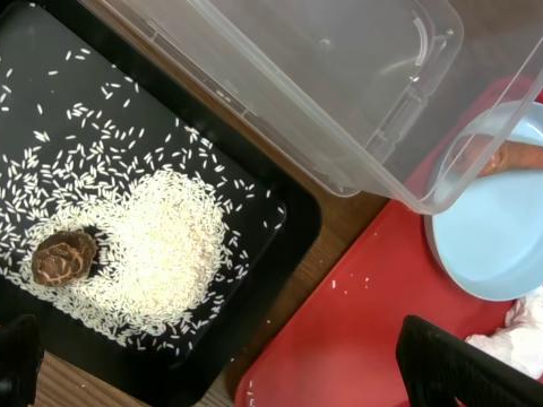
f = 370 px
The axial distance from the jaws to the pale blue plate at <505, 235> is 24.0 cm.
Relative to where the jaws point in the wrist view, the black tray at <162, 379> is 17.2 cm down.
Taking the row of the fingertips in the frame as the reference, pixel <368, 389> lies below it.
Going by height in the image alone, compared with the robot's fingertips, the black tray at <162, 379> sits lower.
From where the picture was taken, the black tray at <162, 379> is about 28.1 cm away.
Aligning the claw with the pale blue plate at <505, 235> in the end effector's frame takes 28.1 cm right and 11.4 cm down.
